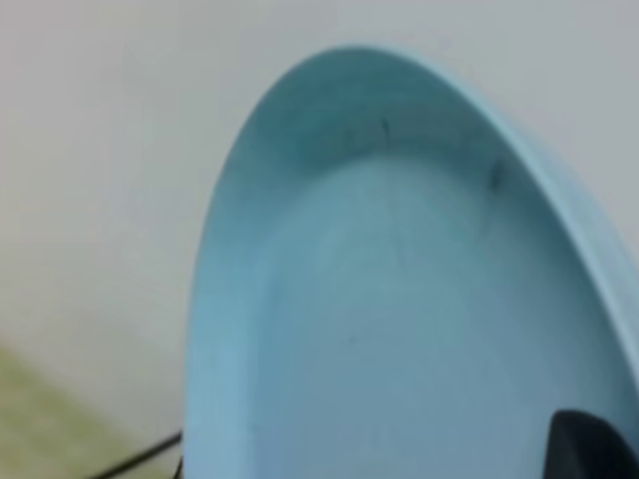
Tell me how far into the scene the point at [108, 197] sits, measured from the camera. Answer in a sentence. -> The z-distance from the camera to the point at [108, 197] is 24 inches.
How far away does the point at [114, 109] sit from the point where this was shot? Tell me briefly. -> The point at [114, 109] sits 22 inches from the camera.
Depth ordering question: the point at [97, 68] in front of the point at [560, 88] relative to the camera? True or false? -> false
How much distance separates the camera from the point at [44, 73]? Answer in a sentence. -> As far as I can tell, the point at [44, 73] is 24 inches from the camera.
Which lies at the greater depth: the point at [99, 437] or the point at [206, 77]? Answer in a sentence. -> As for the point at [99, 437] and the point at [206, 77], the farther away is the point at [99, 437].
